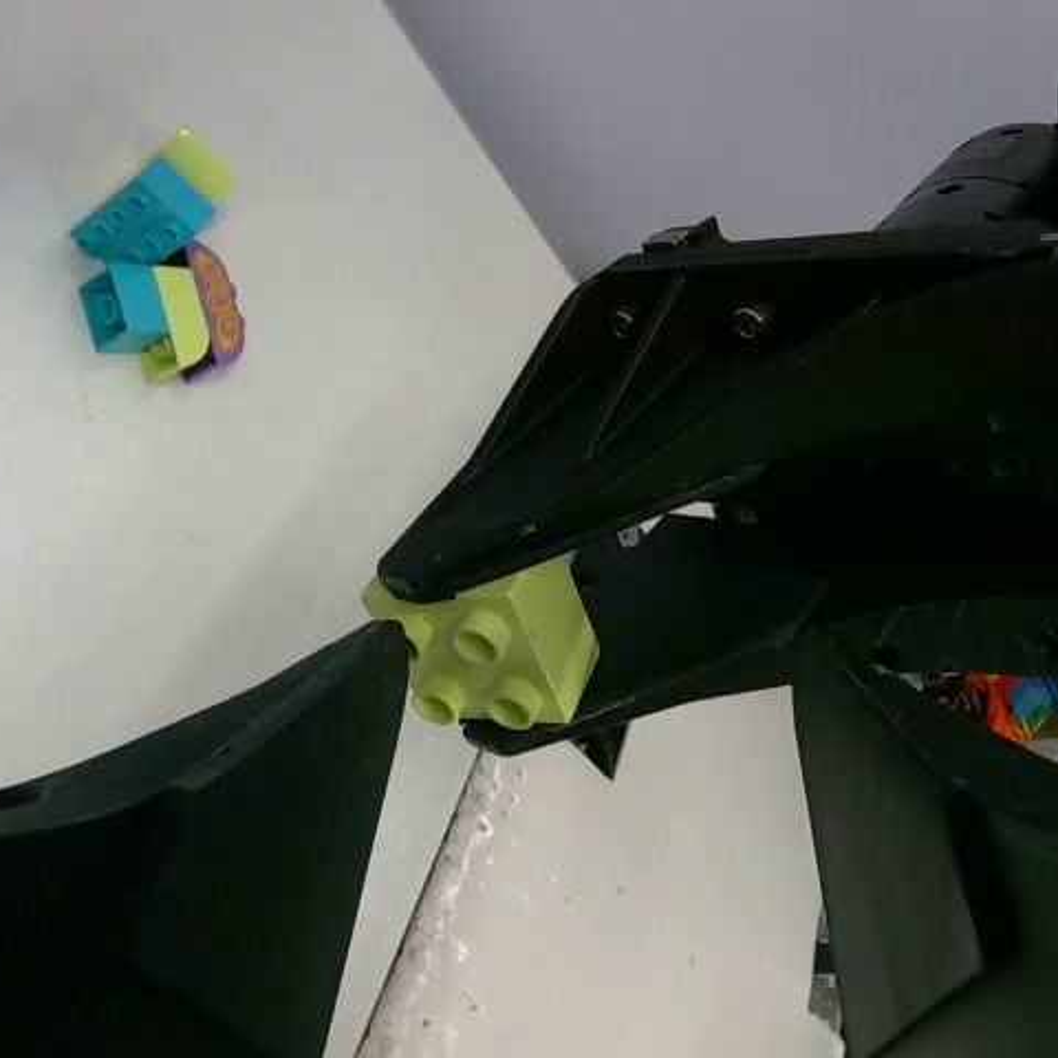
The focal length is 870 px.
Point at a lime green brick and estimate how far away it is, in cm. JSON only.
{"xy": [505, 655], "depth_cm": 14.6}
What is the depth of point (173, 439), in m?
0.41
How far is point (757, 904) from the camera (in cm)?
79.2
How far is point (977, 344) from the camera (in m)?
0.13
